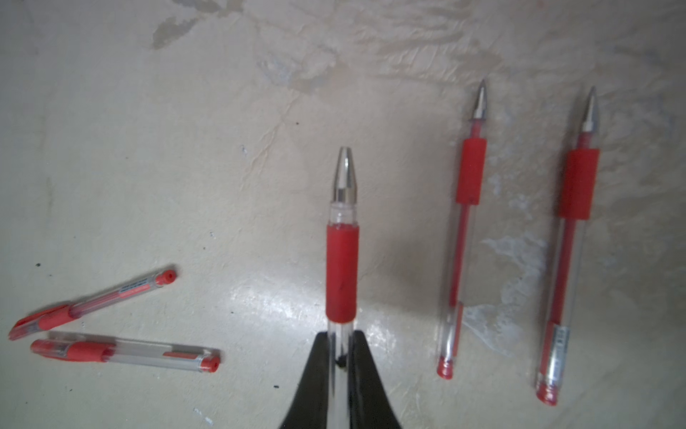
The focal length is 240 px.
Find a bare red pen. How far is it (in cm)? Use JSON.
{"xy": [582, 158], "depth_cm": 10.6}
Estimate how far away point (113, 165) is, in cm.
16.4
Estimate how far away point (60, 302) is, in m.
0.181
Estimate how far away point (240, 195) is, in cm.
14.7
